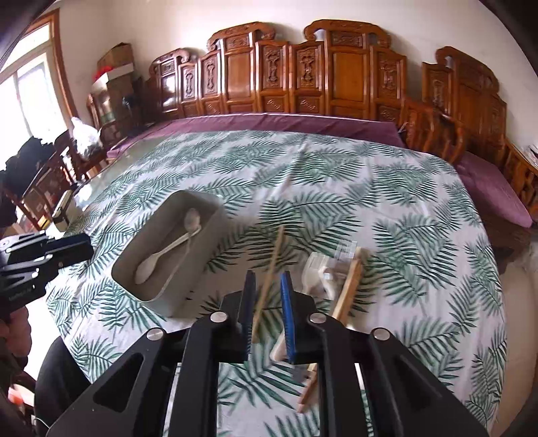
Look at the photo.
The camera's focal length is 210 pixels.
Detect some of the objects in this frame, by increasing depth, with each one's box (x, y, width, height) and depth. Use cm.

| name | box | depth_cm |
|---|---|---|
| gray plastic tray | [111, 191, 117, 125] | 22.3 |
| wooden chopstick | [297, 247, 66, 166] | 22.6 |
| white plastic fork | [270, 252, 60, 109] | 26.8 |
| wooden chopstick | [252, 225, 32, 118] | 27.5 |
| white plastic spoon | [135, 208, 66, 76] | 34.5 |
| purple seat cushion | [107, 113, 298, 46] | 82.8 |
| wooden chair | [100, 120, 25, 32] | 125.0 |

